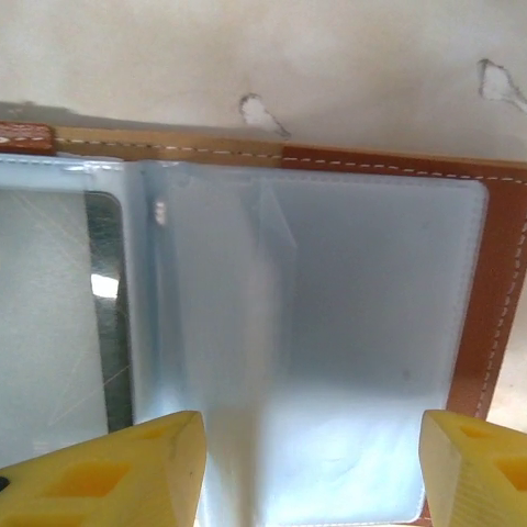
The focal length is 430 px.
claw tip to the holder near (503, 286) distance: 5.7 centimetres.
TCP vertical move in camera frame for the card near (25, 318): Up.
the card near (25, 318) left-right relation to gripper: Left.
